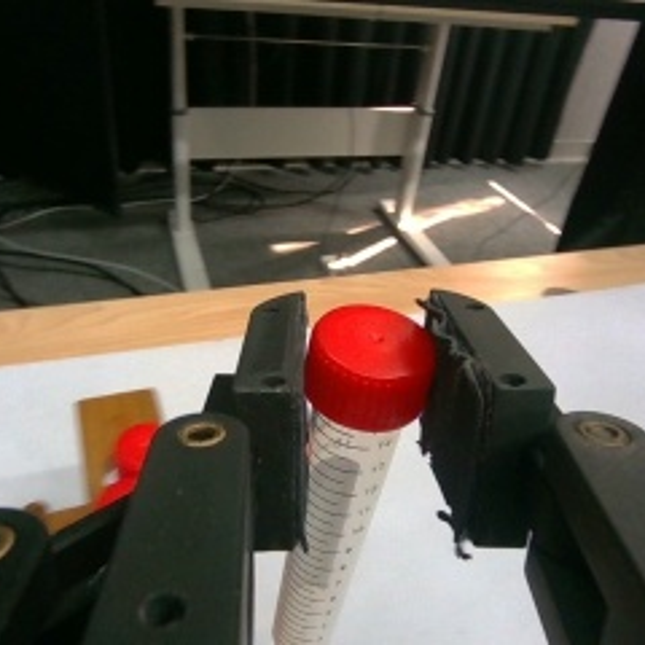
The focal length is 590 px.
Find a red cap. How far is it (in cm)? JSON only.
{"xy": [369, 366], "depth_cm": 8.6}
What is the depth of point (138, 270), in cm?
164.9
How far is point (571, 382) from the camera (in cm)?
43.9
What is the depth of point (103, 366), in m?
0.402
